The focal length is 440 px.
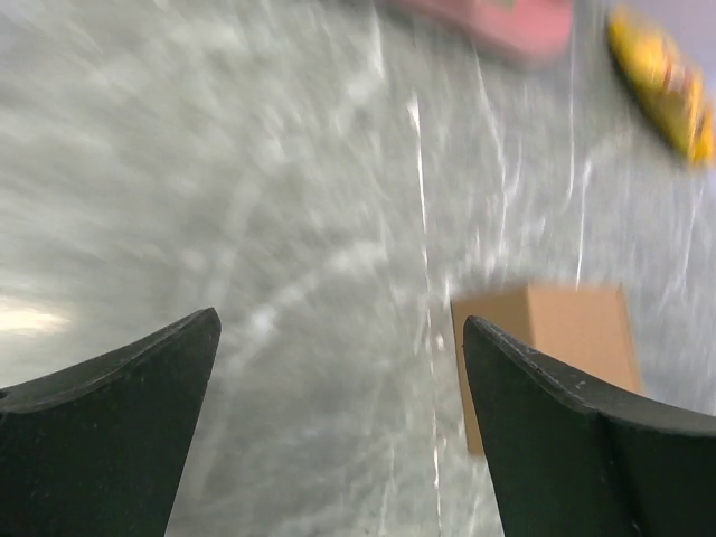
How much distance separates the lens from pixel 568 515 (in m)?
0.08

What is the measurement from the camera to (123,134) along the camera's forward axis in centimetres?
20.0

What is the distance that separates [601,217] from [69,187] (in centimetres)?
44.7

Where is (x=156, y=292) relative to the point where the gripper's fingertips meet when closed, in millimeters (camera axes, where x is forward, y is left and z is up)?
(45, 84, 8)

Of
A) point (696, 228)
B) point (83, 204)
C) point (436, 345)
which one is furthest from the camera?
point (696, 228)

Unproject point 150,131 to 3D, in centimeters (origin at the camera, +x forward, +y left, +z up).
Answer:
(20.7, 9.8, 6.7)

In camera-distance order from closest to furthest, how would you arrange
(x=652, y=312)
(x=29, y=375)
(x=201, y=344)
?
(x=201, y=344), (x=29, y=375), (x=652, y=312)

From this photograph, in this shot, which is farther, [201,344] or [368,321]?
[368,321]

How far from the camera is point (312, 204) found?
250 millimetres

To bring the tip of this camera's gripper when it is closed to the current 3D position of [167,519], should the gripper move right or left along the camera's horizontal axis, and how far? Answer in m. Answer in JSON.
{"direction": "left", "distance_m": 0.043}

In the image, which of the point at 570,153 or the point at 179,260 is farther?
the point at 570,153

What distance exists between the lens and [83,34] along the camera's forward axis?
0.20 m

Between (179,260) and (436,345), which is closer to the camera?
(179,260)

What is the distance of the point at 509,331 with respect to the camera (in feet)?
0.84

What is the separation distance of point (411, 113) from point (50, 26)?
0.691ft

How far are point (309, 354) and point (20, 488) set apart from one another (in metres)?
0.17

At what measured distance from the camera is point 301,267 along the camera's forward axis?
0.779ft

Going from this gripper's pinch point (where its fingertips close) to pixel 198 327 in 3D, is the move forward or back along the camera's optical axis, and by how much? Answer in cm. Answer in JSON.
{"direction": "back", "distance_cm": 1.8}

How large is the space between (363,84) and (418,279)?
134 millimetres

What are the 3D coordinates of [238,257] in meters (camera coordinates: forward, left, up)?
(0.219, 0.059, 0.007)

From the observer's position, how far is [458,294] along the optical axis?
30.1 cm

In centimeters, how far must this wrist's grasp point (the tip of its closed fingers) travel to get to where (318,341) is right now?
8.9

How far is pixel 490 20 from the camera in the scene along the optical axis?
0.34 metres

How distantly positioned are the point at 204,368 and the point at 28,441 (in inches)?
2.88

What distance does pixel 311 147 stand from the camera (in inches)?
10.12

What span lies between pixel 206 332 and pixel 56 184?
10.5 centimetres

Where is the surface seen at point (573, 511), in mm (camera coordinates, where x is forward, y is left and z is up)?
(75, -38, -42)
